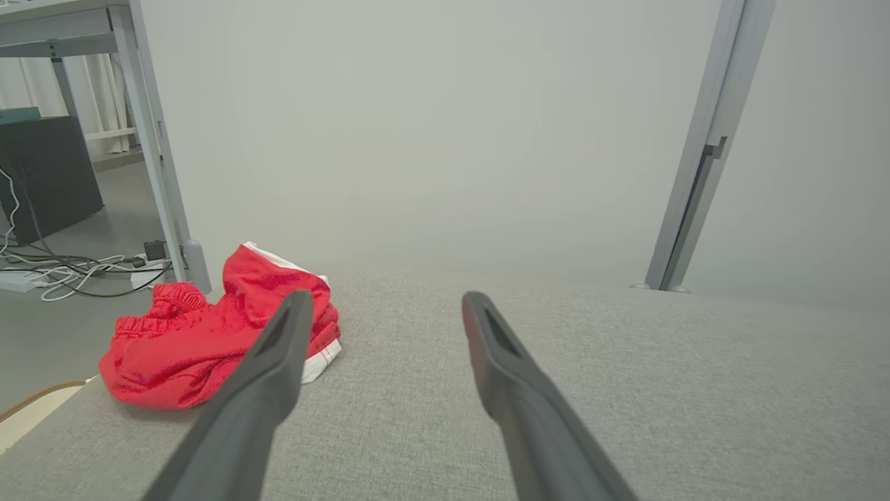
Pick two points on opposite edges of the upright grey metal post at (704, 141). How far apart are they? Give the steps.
Real size ≈ 7.2 cm
Edge pixels: (685, 136), (729, 149)
Apparent size = √((729 − 685)² + (149 − 136)²) = 46 px
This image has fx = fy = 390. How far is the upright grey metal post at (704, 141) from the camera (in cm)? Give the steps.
Distance from the camera = focal length × real size / apparent size = 390 × 7.2 / 46 = 61.0 cm
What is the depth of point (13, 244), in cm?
145.2
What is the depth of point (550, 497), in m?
0.056
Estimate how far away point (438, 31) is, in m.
0.622
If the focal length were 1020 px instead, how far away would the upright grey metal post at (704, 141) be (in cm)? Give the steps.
Distance from the camera = focal length × real size / apparent size = 1020 × 7.2 / 46 = 159.7 cm
